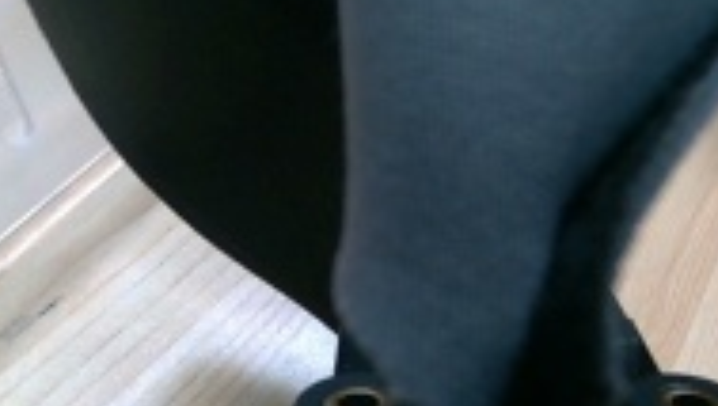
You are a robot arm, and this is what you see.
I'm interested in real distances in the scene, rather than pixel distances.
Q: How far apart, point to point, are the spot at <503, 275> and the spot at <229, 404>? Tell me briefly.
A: Straight line: 14.8 centimetres.
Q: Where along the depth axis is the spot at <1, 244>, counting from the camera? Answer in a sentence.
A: That's 24.3 centimetres.
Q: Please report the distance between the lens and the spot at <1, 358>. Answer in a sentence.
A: It's 21.7 centimetres away.
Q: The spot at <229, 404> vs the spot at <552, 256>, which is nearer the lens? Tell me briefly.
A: Closer: the spot at <552, 256>
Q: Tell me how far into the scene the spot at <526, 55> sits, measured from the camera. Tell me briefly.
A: Roughly 6.7 centimetres from the viewpoint.
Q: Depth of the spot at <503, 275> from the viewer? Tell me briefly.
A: Somewhere near 7.4 centimetres.
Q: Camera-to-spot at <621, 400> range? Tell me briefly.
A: Approximately 7.5 centimetres.
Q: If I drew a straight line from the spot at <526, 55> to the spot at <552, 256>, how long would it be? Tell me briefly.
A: Straight line: 1.8 centimetres.
